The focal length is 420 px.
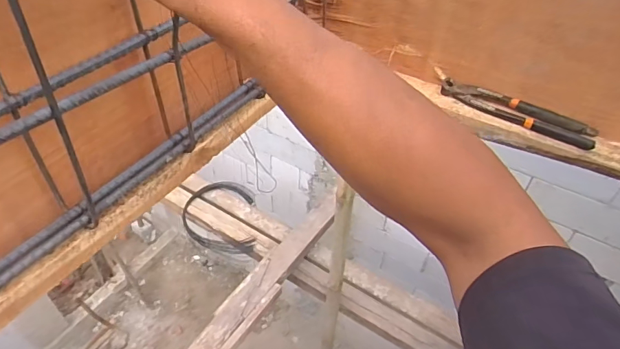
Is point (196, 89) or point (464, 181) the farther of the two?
point (196, 89)

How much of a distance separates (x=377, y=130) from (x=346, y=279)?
175.8 cm

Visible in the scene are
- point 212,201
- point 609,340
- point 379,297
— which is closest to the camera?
point 609,340

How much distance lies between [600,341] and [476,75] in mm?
502

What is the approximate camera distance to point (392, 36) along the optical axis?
0.67 m

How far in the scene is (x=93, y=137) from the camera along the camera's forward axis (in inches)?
17.93

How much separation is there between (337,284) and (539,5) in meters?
1.36

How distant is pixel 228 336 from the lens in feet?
5.46

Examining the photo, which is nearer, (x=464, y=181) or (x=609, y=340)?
(x=609, y=340)

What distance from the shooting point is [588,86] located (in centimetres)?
57.0

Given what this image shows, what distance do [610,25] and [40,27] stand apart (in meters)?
0.63

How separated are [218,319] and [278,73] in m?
1.60

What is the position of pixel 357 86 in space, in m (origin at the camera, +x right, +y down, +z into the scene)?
(0.030, -0.055, 0.259)

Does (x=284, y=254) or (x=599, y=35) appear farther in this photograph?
(x=284, y=254)

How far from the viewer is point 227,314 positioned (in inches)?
67.13

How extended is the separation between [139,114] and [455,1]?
449mm

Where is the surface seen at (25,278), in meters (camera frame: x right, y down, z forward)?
(-0.262, 0.096, 0.382)

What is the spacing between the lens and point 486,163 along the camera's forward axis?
26.5 cm

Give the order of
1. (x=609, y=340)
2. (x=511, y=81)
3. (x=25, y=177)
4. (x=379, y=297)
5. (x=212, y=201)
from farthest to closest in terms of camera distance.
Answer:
(x=212, y=201)
(x=379, y=297)
(x=511, y=81)
(x=25, y=177)
(x=609, y=340)

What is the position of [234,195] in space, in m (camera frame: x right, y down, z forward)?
(-0.418, 0.116, 2.311)

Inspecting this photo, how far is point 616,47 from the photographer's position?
524mm

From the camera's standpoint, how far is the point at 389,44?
67.7 cm

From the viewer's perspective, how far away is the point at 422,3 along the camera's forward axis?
2.003ft
